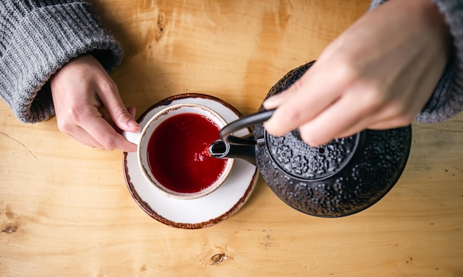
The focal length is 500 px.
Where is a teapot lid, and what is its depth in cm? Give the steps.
Position in the image: (311, 155)
Endpoints: (269, 154), (352, 156)
Size in pixels = √((352 - 269)² + (156 - 154)²) = 83 px
Physical size ≈ 7.6 cm
Depth = focal length · physical size / size in pixels = 500 · 7.6 / 83 = 45.8 cm
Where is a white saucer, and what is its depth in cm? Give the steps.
Position in the image: (199, 206)
Endpoints: (180, 227), (214, 98)
Size in pixels = √((214 - 180)² + (227 - 98)²) = 133 px
Physical size ≈ 15.9 cm
Depth = focal length · physical size / size in pixels = 500 · 15.9 / 133 = 59.8 cm
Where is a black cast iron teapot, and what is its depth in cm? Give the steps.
Position in the image: (319, 166)
Endpoints: (211, 144), (398, 178)
Size in pixels = √((398 - 211)² + (178 - 144)²) = 190 px
Physical size ≈ 17.8 cm
Depth = focal length · physical size / size in pixels = 500 · 17.8 / 190 = 46.8 cm
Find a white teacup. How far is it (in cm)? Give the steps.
Position in the image: (182, 151)
Endpoints: (163, 109), (201, 195)
Size in pixels = √((201 - 163)² + (195 - 109)²) = 94 px
Physical size ≈ 11.0 cm
Depth = focal length · physical size / size in pixels = 500 · 11.0 / 94 = 58.5 cm
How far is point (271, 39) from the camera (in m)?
0.64
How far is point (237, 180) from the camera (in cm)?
60.2
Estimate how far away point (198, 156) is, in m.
0.60
